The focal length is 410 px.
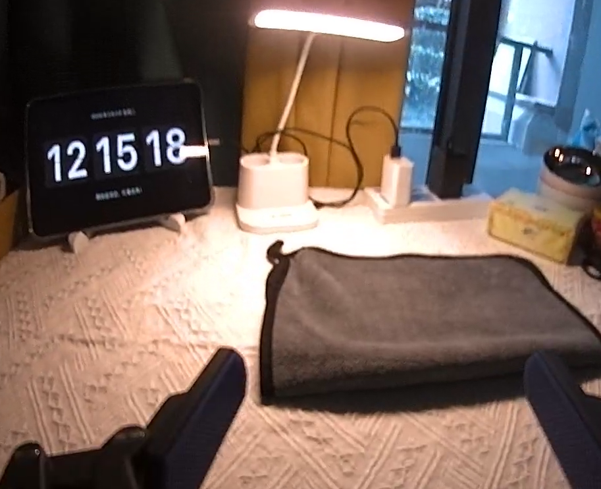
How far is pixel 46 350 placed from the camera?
29.2 cm

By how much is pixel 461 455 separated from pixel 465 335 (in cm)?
11.2

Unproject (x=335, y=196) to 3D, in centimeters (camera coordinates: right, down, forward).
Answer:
(5.0, -7.1, 58.8)

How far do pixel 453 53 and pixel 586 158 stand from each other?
0.984ft

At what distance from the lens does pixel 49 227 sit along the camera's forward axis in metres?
0.432

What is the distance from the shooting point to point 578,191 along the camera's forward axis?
456mm

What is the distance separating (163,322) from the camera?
0.339m

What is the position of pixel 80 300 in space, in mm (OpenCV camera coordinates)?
(-222, 54, 357)

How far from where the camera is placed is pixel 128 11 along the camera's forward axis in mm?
432

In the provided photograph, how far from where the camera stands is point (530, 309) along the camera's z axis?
1.119ft

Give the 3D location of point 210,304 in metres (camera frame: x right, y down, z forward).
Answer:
(-0.085, 0.055, 0.366)

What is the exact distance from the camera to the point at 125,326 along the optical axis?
0.331 m

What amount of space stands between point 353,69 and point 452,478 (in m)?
0.492

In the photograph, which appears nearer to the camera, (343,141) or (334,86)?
(334,86)

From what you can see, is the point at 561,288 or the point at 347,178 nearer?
the point at 561,288

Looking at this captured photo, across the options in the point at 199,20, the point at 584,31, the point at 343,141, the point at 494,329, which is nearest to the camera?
the point at 494,329

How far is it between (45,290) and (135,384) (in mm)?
180

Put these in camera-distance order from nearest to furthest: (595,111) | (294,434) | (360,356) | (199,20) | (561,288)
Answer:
(294,434)
(360,356)
(561,288)
(199,20)
(595,111)

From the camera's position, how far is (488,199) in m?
0.557

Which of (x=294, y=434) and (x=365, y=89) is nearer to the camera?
(x=294, y=434)

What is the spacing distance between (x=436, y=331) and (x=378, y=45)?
0.380 m

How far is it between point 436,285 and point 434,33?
1.975 ft

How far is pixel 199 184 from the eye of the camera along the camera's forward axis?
51.5 centimetres
